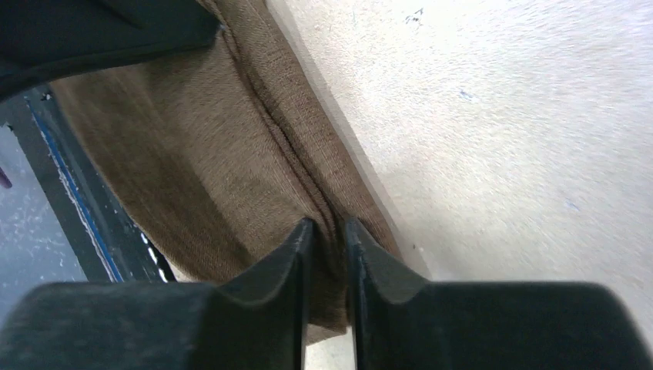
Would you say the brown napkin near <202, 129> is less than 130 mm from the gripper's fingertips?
Yes.
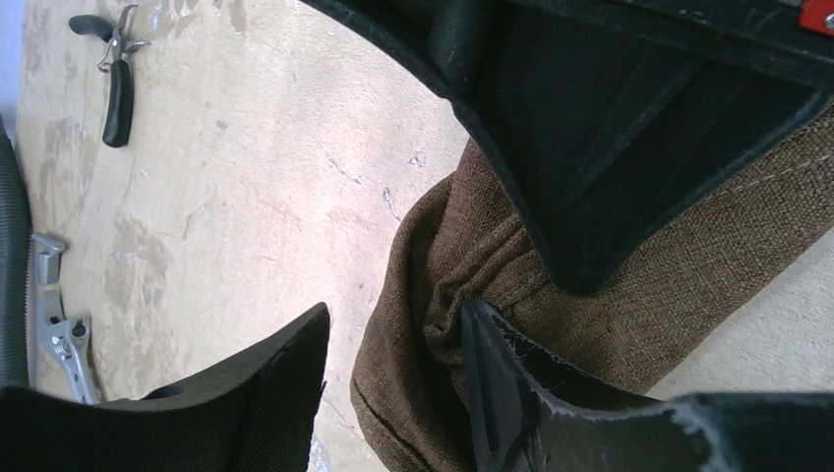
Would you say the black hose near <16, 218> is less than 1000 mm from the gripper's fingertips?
Yes.
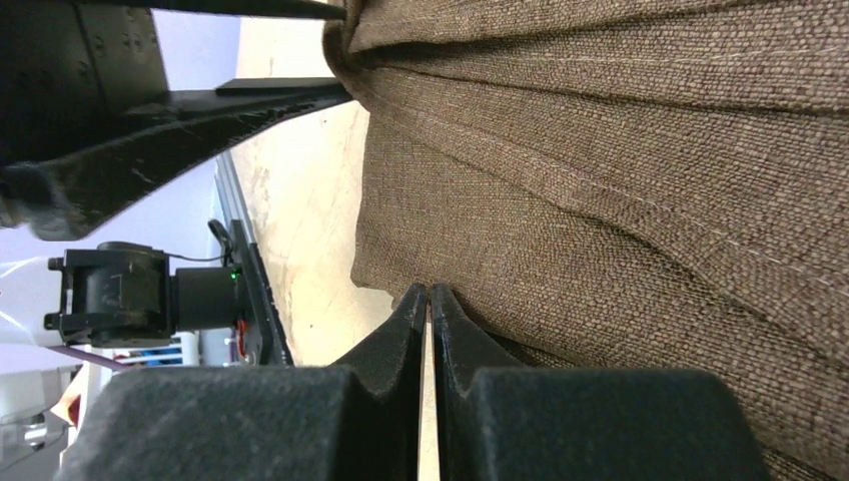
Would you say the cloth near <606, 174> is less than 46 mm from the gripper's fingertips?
No.
